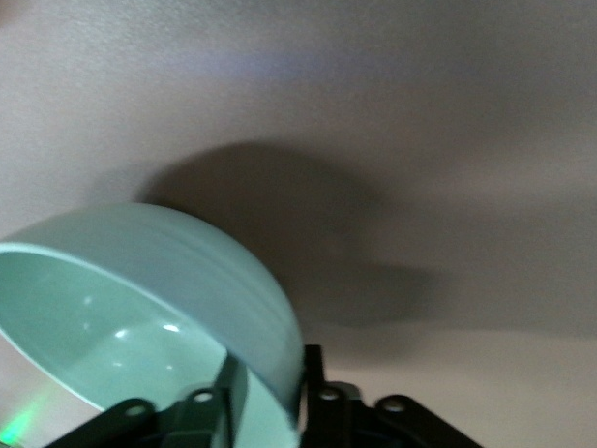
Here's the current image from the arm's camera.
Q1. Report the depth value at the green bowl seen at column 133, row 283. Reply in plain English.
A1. From the lens, the green bowl seen at column 133, row 283 is about 9.9 cm away.

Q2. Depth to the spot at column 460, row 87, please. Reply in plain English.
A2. Along the camera's viewing axis, the spot at column 460, row 87 is 9.6 cm out.

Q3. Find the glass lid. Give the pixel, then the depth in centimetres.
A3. I don't see a glass lid.

